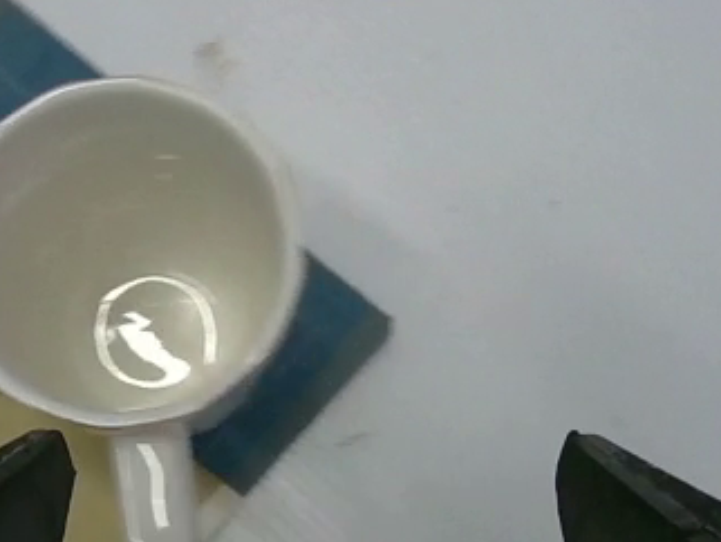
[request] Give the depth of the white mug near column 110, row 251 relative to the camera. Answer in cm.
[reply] 26.6
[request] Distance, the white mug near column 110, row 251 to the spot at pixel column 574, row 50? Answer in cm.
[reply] 20.5
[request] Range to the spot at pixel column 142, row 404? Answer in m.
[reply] 0.296
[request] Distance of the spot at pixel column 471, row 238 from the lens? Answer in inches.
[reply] 13.1
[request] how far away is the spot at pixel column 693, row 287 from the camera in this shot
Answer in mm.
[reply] 342
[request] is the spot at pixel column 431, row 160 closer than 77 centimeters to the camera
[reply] Yes
